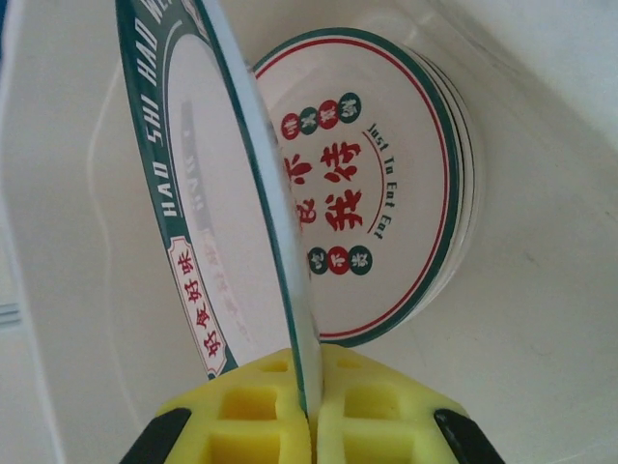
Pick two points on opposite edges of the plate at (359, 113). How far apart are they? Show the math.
True size ≈ 15.8 cm
Edges: (336, 28), (408, 316)
Size in the image = √((408 − 336)² + (316 − 28)²) = 297 px
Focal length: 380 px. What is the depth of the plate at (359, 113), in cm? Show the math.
Depth = focal length × true size / size in the image = 380 × 15.8 / 297 = 20.2 cm
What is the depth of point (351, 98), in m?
0.213
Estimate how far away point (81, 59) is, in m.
0.200
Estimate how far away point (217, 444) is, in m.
0.059
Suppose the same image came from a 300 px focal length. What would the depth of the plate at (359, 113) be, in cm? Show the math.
Depth = focal length × true size / size in the image = 300 × 15.8 / 297 = 16.0 cm
